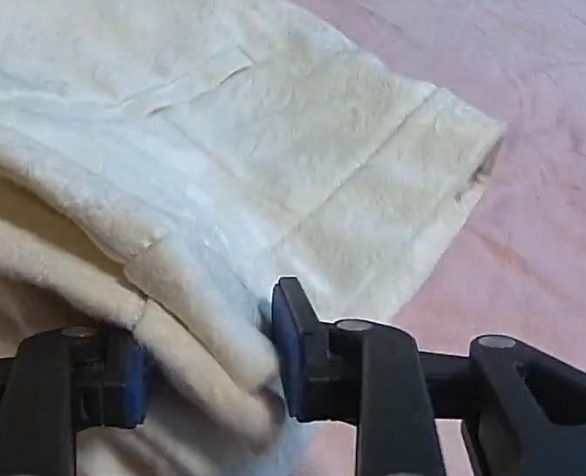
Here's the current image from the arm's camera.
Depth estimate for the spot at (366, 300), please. 17.0 cm.
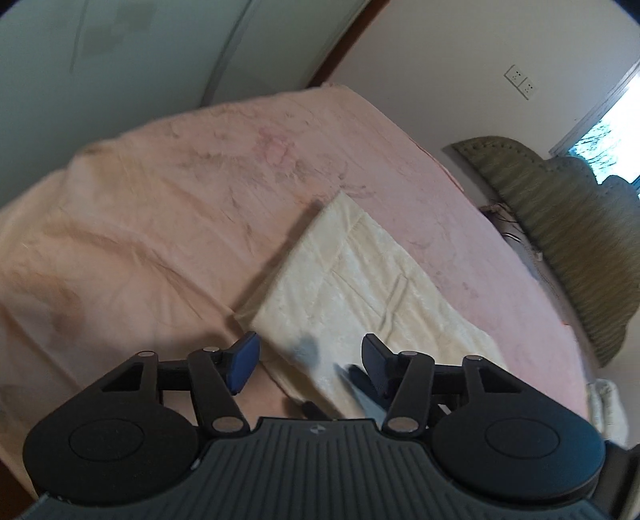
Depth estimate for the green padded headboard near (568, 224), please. 123.4 cm.
